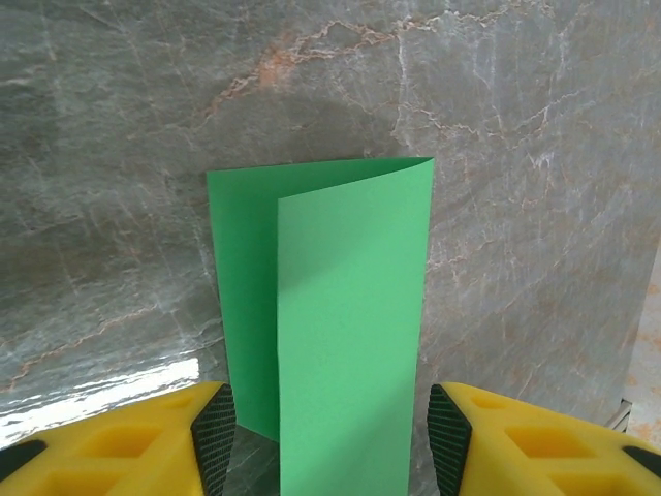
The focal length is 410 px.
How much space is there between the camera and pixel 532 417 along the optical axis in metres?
0.072

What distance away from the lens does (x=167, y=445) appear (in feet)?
0.205

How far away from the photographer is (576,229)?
0.326 meters

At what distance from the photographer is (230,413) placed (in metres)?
0.093

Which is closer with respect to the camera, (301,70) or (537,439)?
(537,439)

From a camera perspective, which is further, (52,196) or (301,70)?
(301,70)

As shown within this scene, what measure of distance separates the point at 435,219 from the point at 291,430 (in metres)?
0.125

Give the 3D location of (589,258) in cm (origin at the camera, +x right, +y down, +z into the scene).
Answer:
(23.5, 0.9, 36.0)

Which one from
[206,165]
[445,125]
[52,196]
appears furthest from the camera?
[445,125]

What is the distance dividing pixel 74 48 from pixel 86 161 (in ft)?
0.091

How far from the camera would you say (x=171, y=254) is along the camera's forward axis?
0.126 metres

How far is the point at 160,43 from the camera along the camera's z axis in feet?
0.366

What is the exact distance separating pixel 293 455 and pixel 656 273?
0.637 meters

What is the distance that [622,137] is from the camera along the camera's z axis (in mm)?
346

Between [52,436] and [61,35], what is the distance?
91 millimetres

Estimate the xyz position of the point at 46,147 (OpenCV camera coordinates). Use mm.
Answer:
(-70, -25, 101)

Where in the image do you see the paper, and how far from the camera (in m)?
[351,331], 0.140 m

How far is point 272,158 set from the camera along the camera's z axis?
5.54 inches
